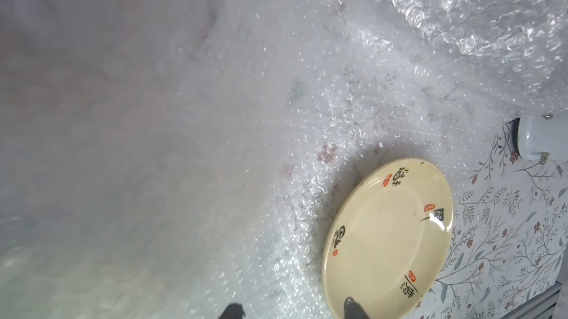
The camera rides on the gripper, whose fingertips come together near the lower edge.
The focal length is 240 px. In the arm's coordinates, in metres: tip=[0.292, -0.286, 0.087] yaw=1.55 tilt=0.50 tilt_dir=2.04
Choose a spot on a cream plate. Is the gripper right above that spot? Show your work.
Cream plate: pixel (391, 231)
Going straight down, the gripper lands at: (251, 234)
Gap right in the image ≈ 0.129 m
Gap up in the image ≈ -0.023 m
Image right, in the arm's axes = (cos(yaw), sin(yaw)) = (cos(1.55), sin(1.55)) = (0.021, 1.000)
Image up, in the arm's axes = (-sin(yaw), cos(yaw)) = (-1.000, 0.021)
Move = gap right * image right + gap up * image up = 0.129 * (0.021, 1.000) + (-0.023) * (-1.000, 0.021) = (0.026, 0.129) m
Goal = tip + move = (0.292, -0.286) + (0.026, 0.129) = (0.318, -0.157) m
Distance to move = sqrt(0.026^2 + 0.129^2) = 0.132 m
Lined up (within 0.02 m)? 0.132 >= 0.02, so no
